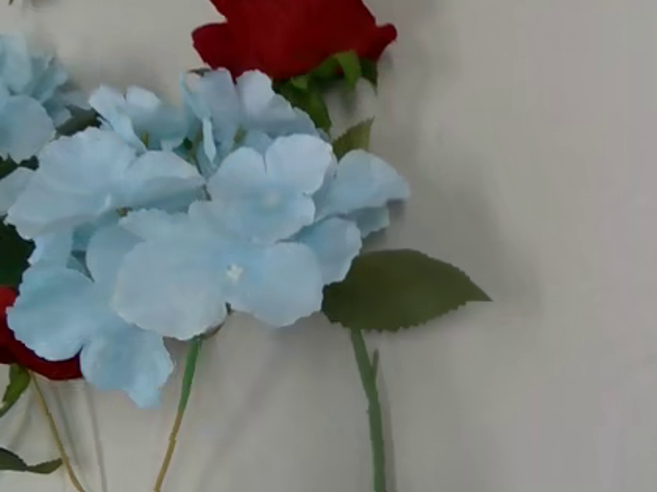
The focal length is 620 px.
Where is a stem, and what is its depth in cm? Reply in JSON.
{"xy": [194, 353], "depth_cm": 32.4}
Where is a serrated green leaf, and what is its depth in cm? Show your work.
Position in the image: (375, 291)
Edges: (406, 250), (406, 327)
Apparent size = 327 - 250 = 77 px
Physical size: about 3.5 cm
Depth = focal length * physical size / apparent size = 620 * 3.5 / 77 = 28.2 cm
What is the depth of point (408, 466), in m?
0.286
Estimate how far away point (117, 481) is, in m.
0.343
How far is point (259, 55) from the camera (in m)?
0.268
